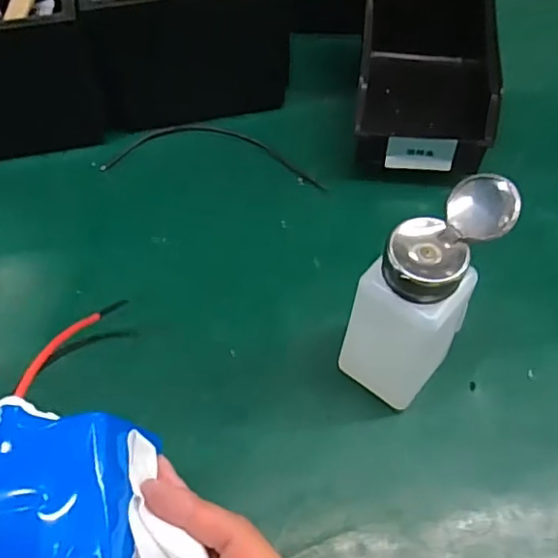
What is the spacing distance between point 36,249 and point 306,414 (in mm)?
238

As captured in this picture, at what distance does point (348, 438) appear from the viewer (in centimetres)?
36.1

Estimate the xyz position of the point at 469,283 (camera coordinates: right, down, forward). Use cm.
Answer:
(9.9, 0.3, 30.4)

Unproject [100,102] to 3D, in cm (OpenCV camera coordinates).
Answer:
(-14.4, -14.2, 47.9)

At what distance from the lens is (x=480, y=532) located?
1.075 ft

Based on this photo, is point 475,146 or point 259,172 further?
point 259,172

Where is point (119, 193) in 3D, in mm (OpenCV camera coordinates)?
(-126, -67, 465)

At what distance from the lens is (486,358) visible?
15.28 inches

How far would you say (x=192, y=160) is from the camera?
0.48m

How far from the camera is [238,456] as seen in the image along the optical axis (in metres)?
0.36

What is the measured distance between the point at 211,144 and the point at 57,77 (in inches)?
5.02

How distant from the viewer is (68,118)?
0.48m

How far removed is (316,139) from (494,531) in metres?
0.32

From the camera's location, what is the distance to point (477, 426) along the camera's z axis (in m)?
0.36

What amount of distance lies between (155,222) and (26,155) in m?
0.13

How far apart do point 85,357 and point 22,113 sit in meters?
0.22

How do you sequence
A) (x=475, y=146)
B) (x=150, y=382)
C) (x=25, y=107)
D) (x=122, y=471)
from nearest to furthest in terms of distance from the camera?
(x=122, y=471) < (x=150, y=382) < (x=475, y=146) < (x=25, y=107)

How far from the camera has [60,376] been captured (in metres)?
0.37

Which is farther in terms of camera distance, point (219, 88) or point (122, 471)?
point (219, 88)

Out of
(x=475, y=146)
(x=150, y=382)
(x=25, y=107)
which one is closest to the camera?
(x=150, y=382)

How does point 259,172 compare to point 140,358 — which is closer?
point 140,358

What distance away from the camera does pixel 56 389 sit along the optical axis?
0.36 metres

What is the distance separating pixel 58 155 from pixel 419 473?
1.215 ft
